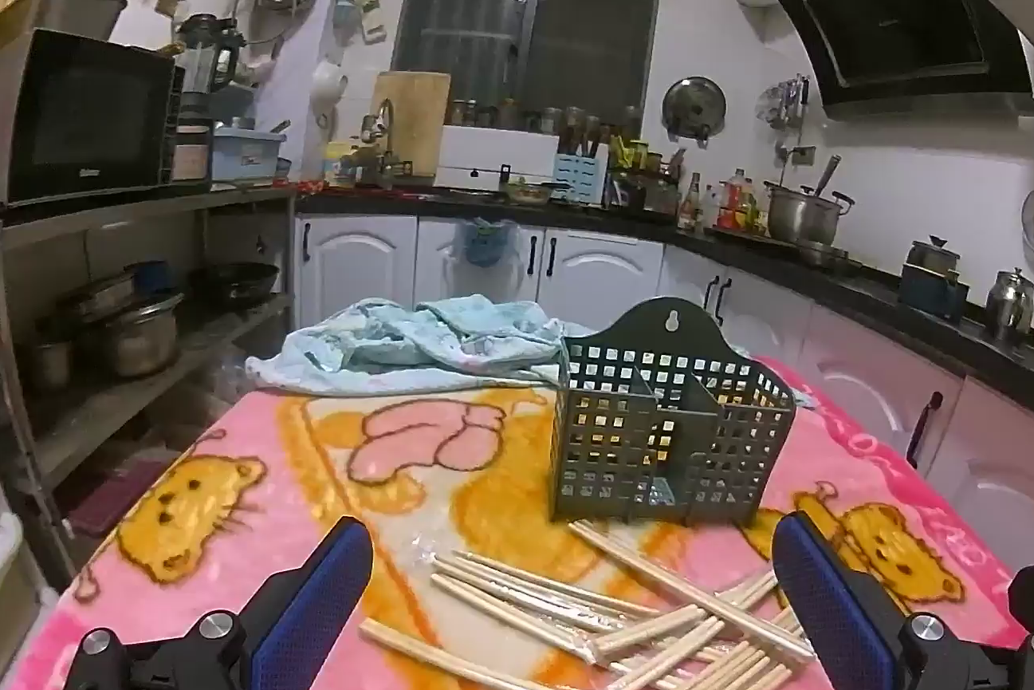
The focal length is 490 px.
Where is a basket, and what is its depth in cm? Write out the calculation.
Pixel: (670, 425)
Endpoints: (671, 520), (678, 299)
Size in the image = √((678 - 671)² + (520 - 299)²) = 221 px
Actual size ≈ 17.6 cm
Depth = focal length × actual size / size in the image = 490 × 17.6 / 221 = 39.0 cm
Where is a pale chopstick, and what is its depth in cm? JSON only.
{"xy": [794, 648], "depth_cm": 23.6}
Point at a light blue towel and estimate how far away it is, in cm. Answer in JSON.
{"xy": [377, 346], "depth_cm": 55.0}
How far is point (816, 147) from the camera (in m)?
1.543
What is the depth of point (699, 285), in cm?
136.2
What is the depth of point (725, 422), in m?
0.342
